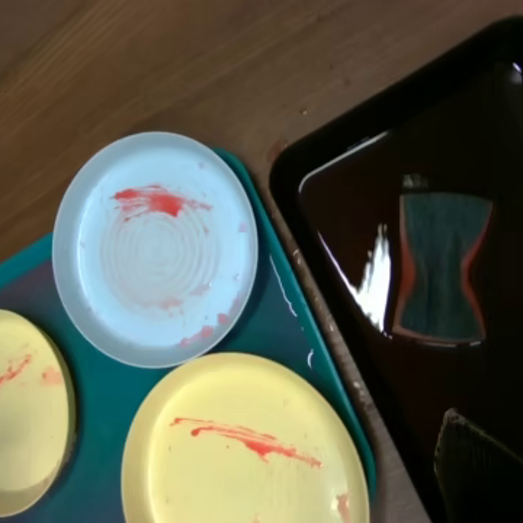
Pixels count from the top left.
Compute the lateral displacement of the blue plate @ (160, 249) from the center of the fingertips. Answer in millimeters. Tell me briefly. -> It's 42 millimeters left.
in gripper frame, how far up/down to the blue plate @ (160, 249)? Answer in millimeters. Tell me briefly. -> Move the gripper 83 millimeters down.
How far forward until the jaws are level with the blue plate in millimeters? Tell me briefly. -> 287 millimeters more.
